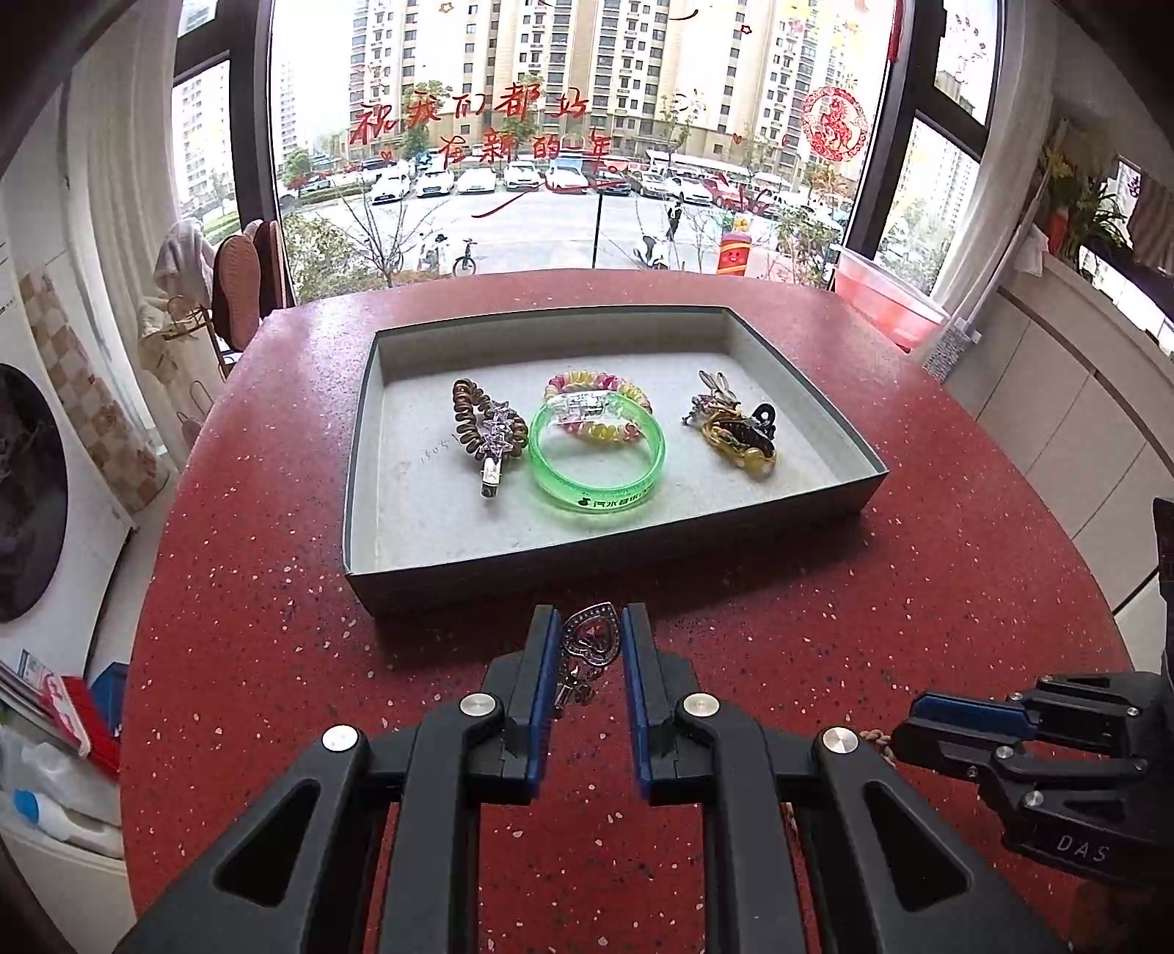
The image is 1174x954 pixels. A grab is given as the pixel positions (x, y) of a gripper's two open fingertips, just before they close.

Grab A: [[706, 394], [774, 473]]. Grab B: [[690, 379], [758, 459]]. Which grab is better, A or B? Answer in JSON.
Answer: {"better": "A", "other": "finger_hits_object"}

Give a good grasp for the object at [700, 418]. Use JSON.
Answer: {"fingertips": [[676, 408], [780, 472]]}

